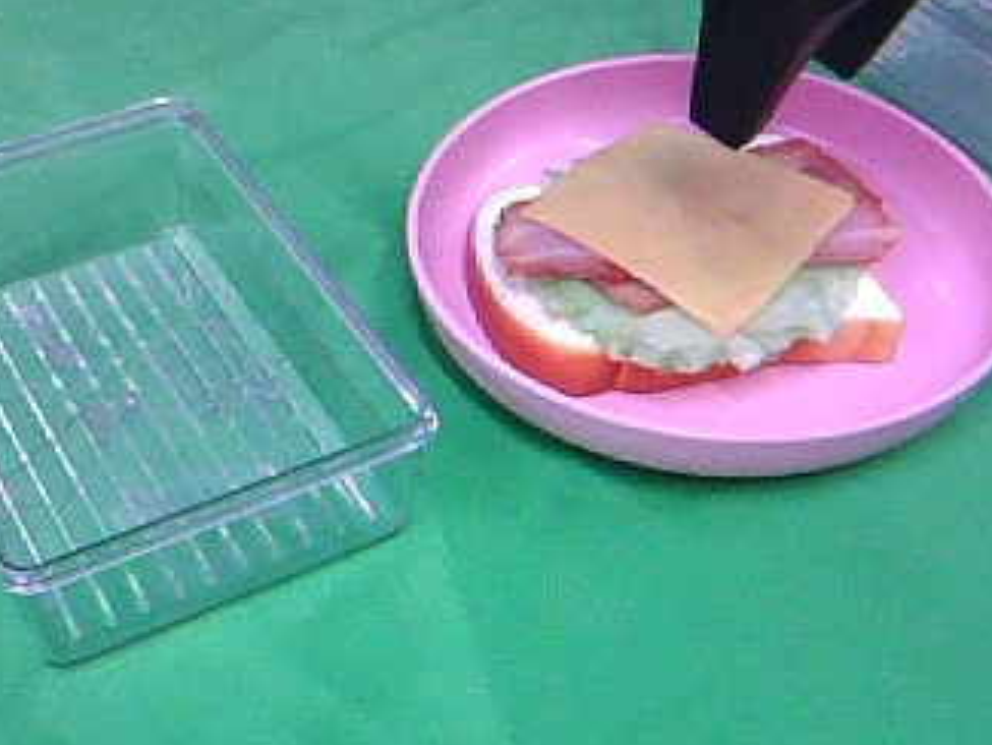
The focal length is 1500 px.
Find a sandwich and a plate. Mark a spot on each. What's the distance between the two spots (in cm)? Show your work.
Sandwich: at (685, 258), depth ≈ 49.9 cm
Plate: at (956, 270), depth ≈ 53.3 cm
Difference across the image ≈ 10.2 cm
Depth difference = 53.3 - 49.9 = 3.4 cm
Total distance = sqrt(difference across the image^2 + depth difference^2) = sqrt(10.2^2 + 3.4^2) = 10.8 cm
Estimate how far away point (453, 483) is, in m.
0.48
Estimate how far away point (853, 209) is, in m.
0.52
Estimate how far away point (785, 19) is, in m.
0.43
